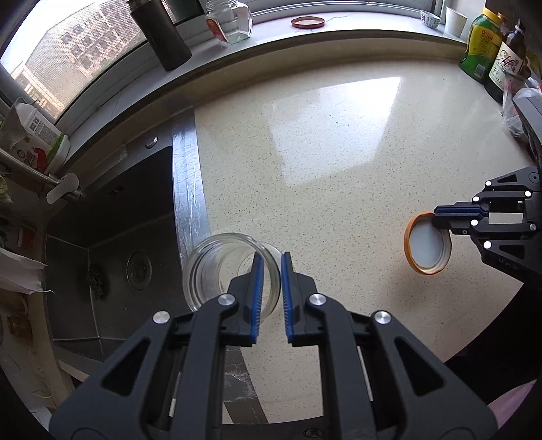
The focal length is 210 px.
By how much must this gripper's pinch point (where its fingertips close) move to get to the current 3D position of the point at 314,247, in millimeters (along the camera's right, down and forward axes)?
(42, -2, 75)

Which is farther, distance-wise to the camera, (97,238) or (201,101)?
(97,238)

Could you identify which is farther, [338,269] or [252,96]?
[252,96]

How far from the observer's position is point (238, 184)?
0.24 m

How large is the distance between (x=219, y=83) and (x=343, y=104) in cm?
19.5

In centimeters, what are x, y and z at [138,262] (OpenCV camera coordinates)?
(-34.4, 12.3, 44.6)

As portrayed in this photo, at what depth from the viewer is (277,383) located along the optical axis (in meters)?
0.17

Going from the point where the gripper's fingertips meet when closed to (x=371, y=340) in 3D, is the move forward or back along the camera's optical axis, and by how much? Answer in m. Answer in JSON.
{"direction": "back", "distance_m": 0.066}

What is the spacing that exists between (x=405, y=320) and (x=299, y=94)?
32.1 centimetres

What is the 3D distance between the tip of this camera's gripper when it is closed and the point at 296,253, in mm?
80

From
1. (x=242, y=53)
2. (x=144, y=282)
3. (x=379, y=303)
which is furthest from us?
(x=144, y=282)

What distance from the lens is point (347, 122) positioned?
243 millimetres

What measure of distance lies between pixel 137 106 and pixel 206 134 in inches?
5.85

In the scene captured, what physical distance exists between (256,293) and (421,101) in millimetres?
365

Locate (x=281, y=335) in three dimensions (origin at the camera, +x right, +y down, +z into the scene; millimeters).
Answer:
(9, 120, 184)

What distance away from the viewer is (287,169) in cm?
23.5

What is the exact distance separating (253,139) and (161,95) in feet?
0.60

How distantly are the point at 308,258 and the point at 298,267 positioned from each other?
14 millimetres

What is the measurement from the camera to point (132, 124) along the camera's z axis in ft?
0.93

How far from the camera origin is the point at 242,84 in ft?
0.96

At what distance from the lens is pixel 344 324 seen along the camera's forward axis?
0.07 metres

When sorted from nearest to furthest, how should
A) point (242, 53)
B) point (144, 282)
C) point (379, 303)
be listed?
1. point (379, 303)
2. point (242, 53)
3. point (144, 282)

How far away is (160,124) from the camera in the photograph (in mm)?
303

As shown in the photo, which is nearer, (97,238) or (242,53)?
(242,53)

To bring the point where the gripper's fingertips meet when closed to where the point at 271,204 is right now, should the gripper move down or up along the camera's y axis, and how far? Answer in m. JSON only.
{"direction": "up", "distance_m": 0.046}

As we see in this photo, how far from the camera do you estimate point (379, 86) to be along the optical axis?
0.26 metres

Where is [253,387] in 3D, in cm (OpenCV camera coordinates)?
(-2.0, 18.5, 16.6)
